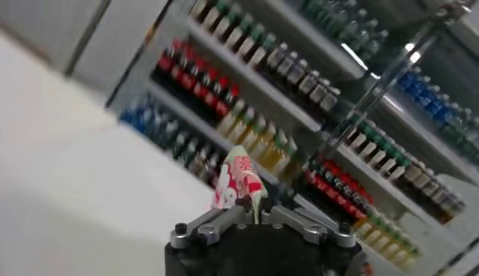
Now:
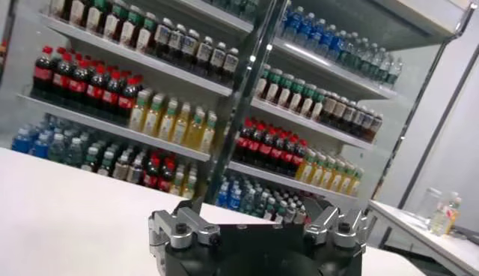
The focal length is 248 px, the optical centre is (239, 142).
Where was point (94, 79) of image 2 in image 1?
[203, 80]
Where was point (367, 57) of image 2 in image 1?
[473, 138]
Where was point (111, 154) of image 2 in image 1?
[192, 148]
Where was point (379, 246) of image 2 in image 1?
out of view
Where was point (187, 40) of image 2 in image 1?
[296, 69]
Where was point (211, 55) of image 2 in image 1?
[313, 89]
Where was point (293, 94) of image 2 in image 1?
[378, 150]
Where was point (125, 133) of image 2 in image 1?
[212, 135]
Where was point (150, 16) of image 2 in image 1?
[271, 38]
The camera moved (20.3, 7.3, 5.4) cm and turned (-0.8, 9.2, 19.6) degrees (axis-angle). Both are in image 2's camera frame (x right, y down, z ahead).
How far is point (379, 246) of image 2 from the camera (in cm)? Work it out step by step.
In image 1: out of view, so can't triangulate
Estimated depth ≈ 238.0 cm
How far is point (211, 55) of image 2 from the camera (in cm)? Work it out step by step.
In image 1: (313, 89)
Lens distortion: small
Corrected for the turn = (313, 89) rotated by (0.8, -9.2, -19.6) degrees = (250, 72)
Parallax in x = 250 - 211 = 39 px
Pixels from centre = 250 - 239 = 11 px
Depth = (focal length × move right - pixels from centre × move ahead) / parallax = (248 × 20.3 - 11 × 5.4) / 39 = (5034.4 - 59.4) / 39 = 4975 / 39 = 127.6 cm
